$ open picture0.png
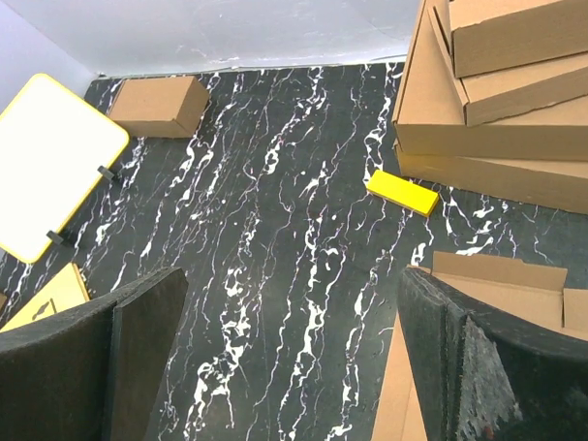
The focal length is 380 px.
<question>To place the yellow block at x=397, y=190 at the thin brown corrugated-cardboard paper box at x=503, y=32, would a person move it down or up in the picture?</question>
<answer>up</answer>
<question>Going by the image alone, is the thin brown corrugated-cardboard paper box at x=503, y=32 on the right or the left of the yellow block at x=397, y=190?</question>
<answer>right</answer>
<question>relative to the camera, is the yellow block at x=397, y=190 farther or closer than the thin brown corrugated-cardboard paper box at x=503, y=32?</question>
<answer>farther</answer>
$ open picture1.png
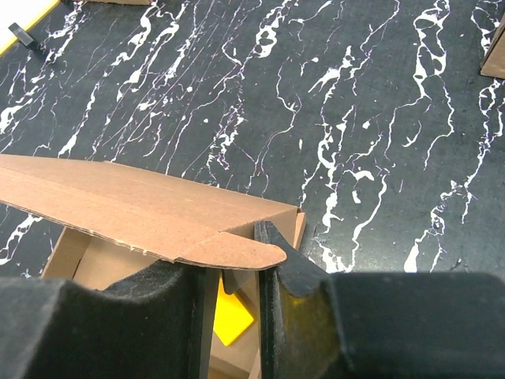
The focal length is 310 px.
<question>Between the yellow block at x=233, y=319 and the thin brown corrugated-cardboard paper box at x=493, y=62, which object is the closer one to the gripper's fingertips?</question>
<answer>the yellow block</answer>
